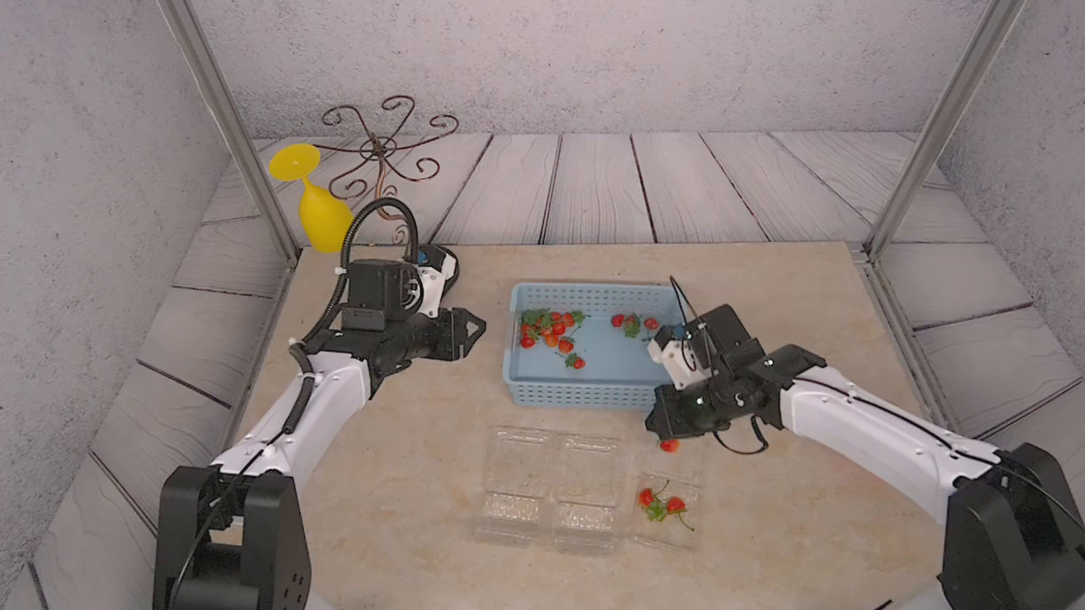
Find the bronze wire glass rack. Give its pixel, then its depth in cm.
(382, 150), 93.9 cm
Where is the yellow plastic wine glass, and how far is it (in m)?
(320, 214), 0.954 m
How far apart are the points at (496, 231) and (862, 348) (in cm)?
70.7
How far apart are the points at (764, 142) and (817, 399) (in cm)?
64.5
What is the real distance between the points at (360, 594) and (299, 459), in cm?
42.8
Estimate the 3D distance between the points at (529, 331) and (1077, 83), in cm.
84.0
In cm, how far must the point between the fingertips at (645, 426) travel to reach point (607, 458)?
11.1
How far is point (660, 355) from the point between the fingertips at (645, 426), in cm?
11.2
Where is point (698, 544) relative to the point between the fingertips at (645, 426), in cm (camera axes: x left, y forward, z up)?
-7.0, -1.8, -15.9
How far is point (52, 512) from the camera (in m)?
0.676
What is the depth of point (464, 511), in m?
0.894
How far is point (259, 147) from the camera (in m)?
1.088
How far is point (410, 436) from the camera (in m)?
0.977
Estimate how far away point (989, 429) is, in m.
0.961
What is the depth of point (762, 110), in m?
1.047
